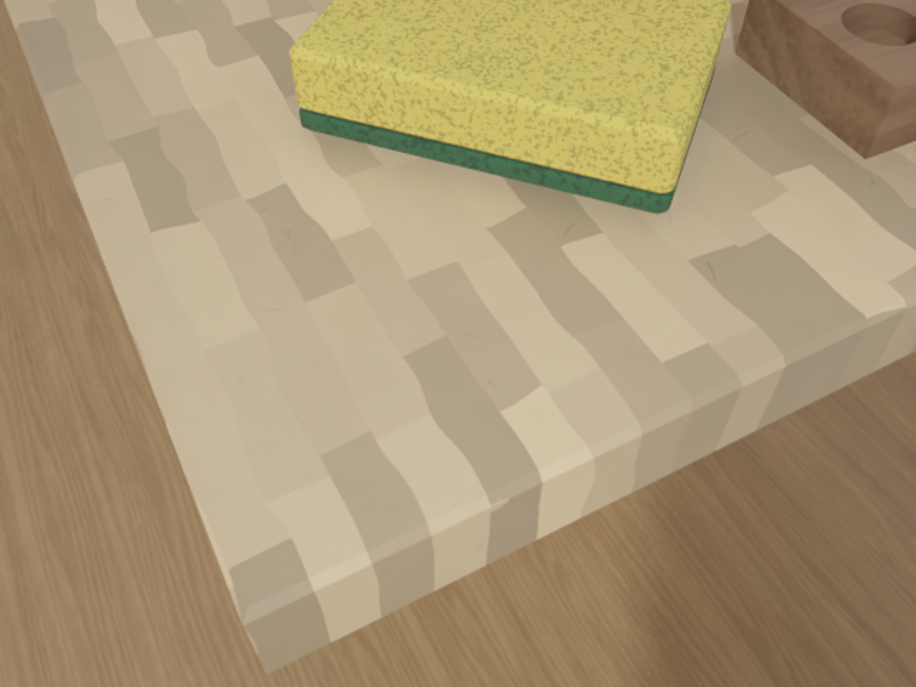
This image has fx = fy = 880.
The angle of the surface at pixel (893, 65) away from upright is 90 deg.
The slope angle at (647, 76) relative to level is 0 deg.
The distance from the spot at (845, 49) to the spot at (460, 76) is 104 millimeters.
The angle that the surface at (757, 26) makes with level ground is 90 deg.
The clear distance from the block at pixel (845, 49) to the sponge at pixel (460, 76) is 14 millimeters.
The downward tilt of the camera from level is 51 deg.
